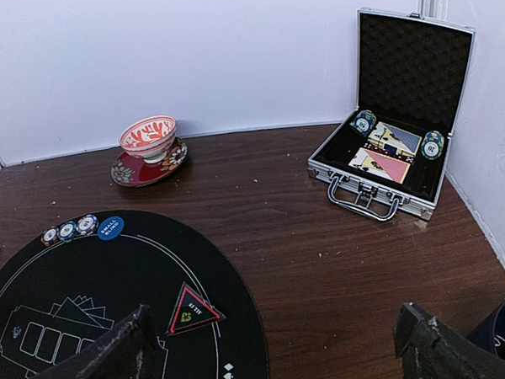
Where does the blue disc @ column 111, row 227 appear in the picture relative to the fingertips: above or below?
above
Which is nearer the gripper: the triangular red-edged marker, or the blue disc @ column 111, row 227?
the triangular red-edged marker
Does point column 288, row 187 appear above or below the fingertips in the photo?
above
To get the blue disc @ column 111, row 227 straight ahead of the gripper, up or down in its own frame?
down
